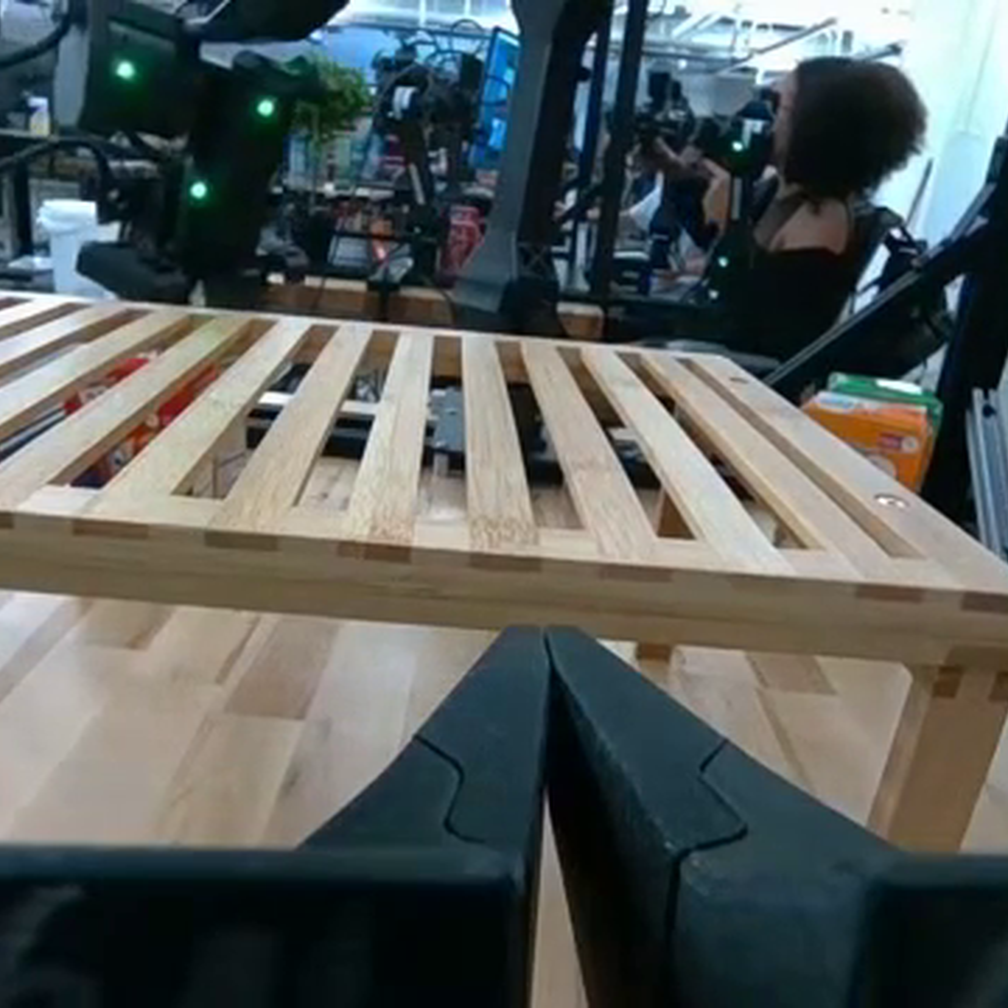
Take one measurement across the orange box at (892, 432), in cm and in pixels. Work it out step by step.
True span ≈ 8.7 cm
Edge pixels: (835, 393), (927, 456)
Span in pixels = √((927 - 835)² + (456 - 393)²) = 112 px
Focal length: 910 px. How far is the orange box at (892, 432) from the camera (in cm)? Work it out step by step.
Distance from the camera = focal length · true span / span in pixels = 910 · 8.7 / 112 = 70.7 cm
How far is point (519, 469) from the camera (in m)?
0.24
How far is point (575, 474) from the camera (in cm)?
23.7
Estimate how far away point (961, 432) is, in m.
0.74
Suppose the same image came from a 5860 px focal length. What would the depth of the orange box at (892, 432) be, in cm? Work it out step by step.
Distance from the camera = focal length · true span / span in pixels = 5860 · 8.7 / 112 = 455.2 cm
